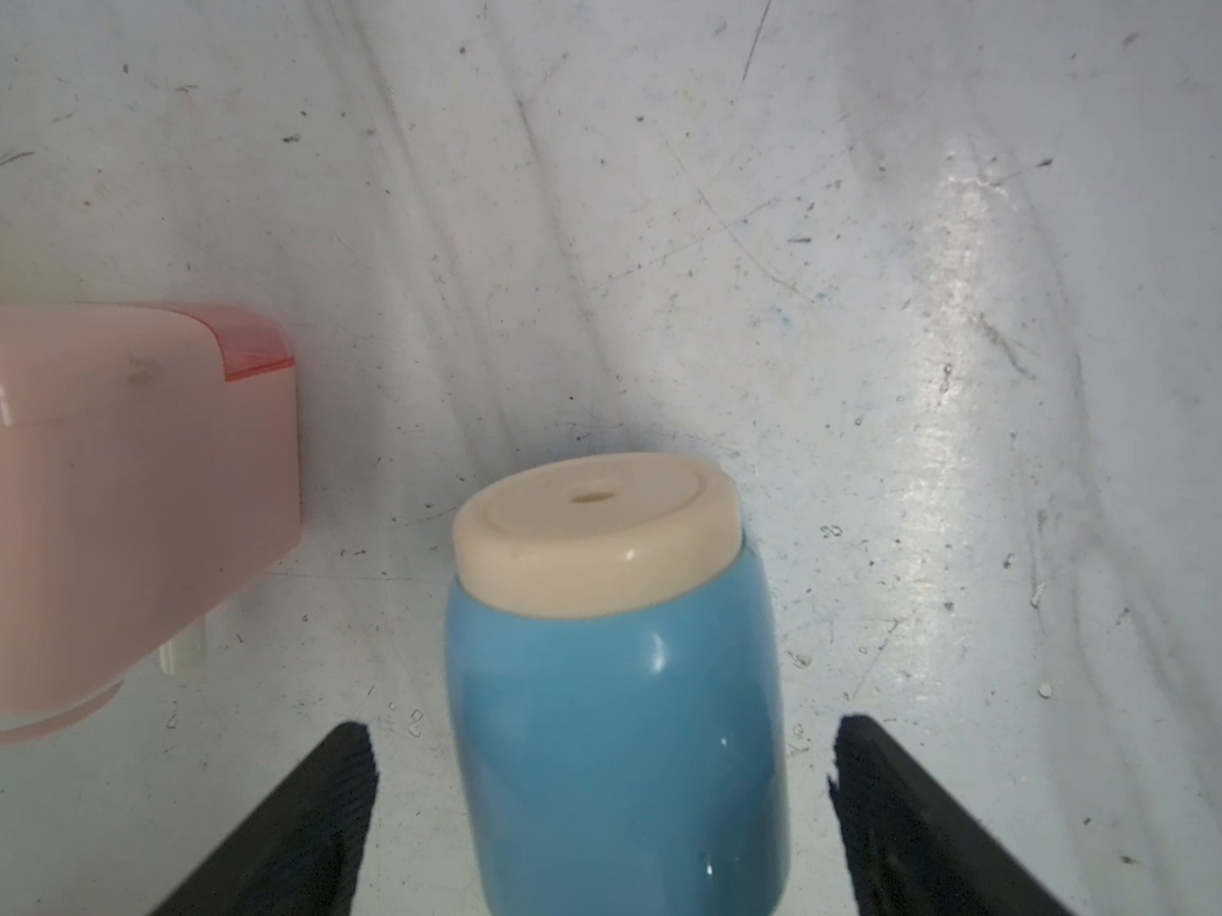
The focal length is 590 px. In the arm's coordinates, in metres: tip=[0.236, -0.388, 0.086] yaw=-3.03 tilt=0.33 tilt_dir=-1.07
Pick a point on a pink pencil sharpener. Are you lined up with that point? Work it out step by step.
Pink pencil sharpener: pixel (32, 474)
Spot straight below the gripper: (568, 740)
Offset right in the picture: about -0.088 m
Offset up in the picture: about 0.040 m
Picture right, in the arm's axes = (cos(yaw), sin(yaw)) = (cos(-3.03), sin(-3.03)) = (-0.994, -0.111)
Picture up, in the arm's axes = (-sin(yaw), cos(yaw)) = (0.111, -0.994)
Move = offset right * picture right + offset up * picture up = -0.088 * (-0.994, -0.111) + 0.040 * (0.111, -0.994) = (0.092, -0.030) m
Goal = tip + move = (0.236, -0.388) + (0.092, -0.030) = (0.328, -0.418) m
Distance to move = sqrt(0.092^2 + (-0.030)^2) = 0.097 m
Lined up (within 0.02 m)? 0.097 >= 0.02, so no
